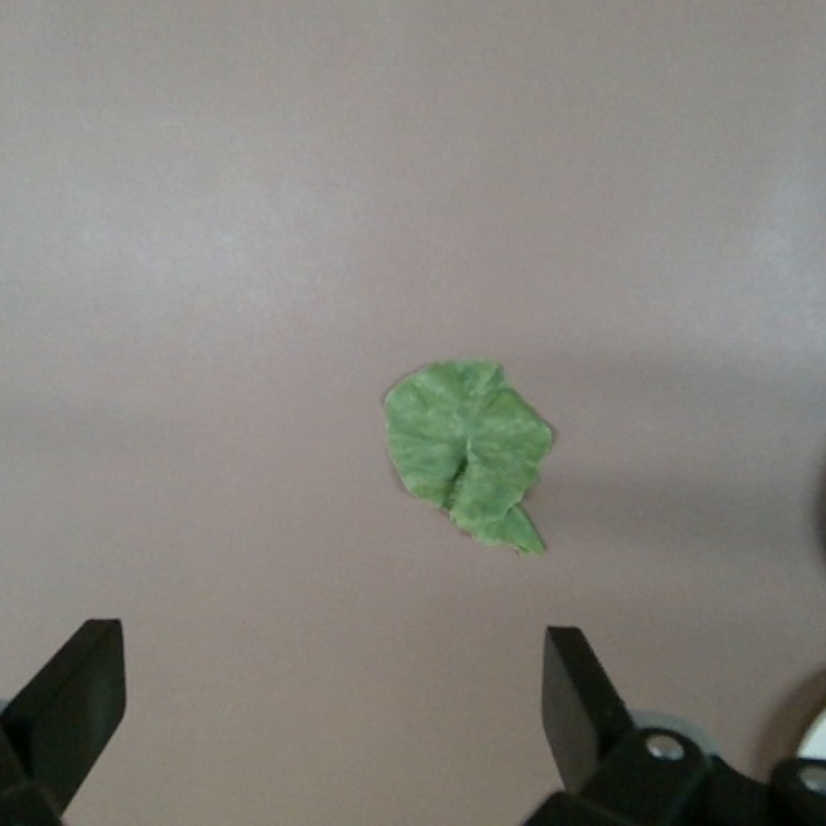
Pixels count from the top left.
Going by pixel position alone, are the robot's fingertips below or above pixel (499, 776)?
above
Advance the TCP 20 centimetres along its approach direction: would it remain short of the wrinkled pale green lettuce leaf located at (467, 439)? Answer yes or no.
yes
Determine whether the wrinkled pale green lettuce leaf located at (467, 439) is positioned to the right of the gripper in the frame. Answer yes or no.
yes
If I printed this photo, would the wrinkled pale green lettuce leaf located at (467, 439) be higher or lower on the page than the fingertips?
higher
